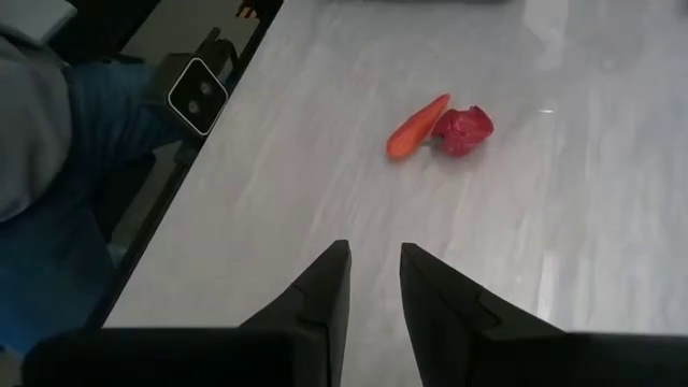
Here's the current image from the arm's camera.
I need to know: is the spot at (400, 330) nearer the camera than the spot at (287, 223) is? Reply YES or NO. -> YES
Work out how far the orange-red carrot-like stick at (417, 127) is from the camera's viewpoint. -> 21.6 centimeters
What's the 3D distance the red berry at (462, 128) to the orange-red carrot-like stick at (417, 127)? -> 2.9 centimeters
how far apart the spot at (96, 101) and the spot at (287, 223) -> 46.3 centimeters
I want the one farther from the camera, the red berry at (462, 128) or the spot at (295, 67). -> the spot at (295, 67)
